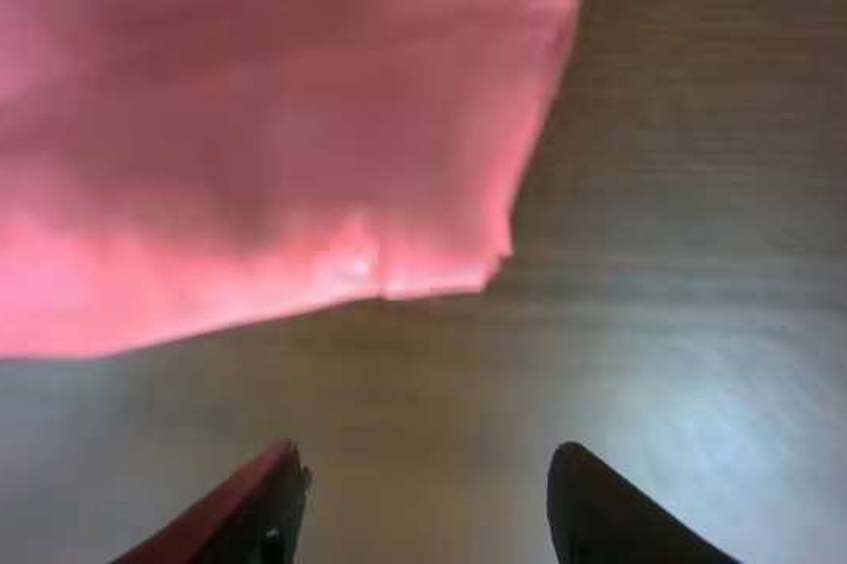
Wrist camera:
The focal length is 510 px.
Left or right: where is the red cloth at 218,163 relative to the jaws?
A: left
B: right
A
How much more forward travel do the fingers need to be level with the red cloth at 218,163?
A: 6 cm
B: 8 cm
B
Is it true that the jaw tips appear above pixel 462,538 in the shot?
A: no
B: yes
B
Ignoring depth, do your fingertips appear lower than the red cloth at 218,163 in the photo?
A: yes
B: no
A
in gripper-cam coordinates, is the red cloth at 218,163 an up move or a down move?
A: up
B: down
A
